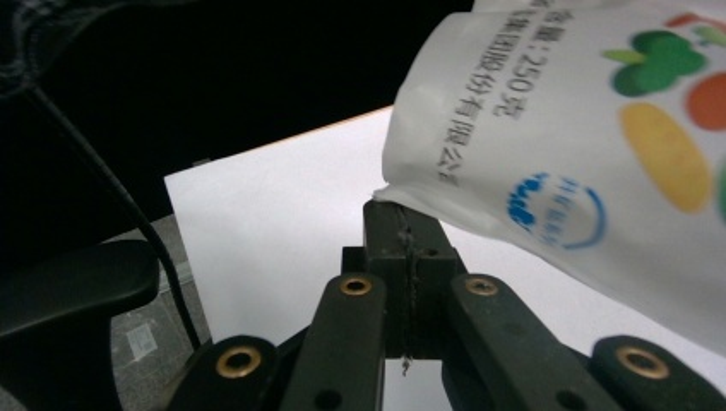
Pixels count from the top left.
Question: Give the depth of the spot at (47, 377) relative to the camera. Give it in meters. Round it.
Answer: 0.33 meters

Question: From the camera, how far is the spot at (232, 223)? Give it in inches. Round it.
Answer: 12 inches

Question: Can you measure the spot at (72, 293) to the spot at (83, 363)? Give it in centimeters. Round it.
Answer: 8 centimeters

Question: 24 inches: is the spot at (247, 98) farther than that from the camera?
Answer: yes

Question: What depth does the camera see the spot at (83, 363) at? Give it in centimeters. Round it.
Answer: 35 centimeters

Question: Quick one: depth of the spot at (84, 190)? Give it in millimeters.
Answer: 941 millimeters

